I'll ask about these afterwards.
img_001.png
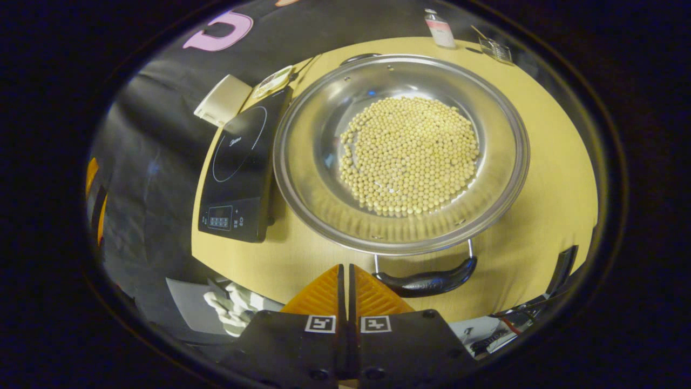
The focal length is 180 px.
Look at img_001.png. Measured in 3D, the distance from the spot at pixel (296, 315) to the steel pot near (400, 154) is 20.5 centimetres.
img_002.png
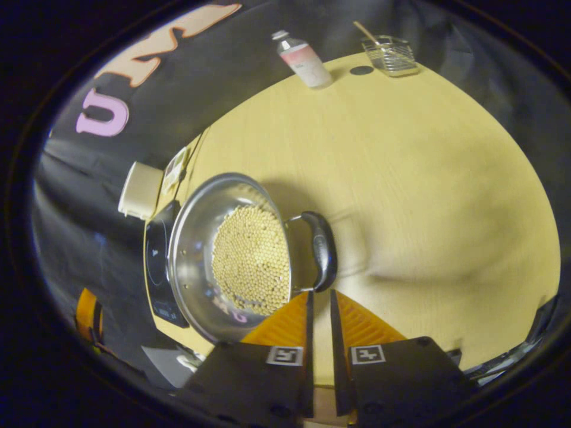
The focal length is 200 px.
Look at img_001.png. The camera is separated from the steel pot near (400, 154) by 19.8 centimetres.
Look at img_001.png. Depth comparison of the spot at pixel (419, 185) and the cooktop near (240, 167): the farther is the cooktop near (240, 167).
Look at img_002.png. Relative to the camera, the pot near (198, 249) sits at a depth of 33.9 centimetres.
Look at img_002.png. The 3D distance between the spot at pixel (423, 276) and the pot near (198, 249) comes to 36.6 centimetres.
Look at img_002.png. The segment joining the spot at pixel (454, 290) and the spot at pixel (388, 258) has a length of 9.5 centimetres.
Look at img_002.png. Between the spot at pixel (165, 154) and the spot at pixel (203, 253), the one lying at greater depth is the spot at pixel (165, 154).
